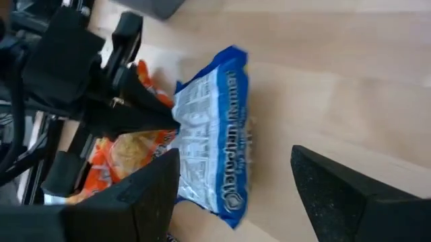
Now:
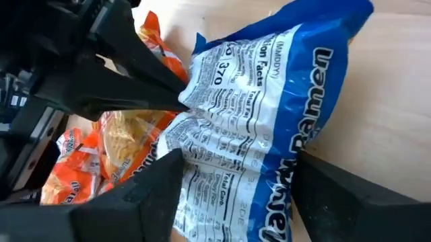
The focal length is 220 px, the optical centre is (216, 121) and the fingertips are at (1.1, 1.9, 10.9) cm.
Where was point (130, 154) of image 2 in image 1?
[137, 162]
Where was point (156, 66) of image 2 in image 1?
[153, 100]
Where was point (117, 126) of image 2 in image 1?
[126, 144]
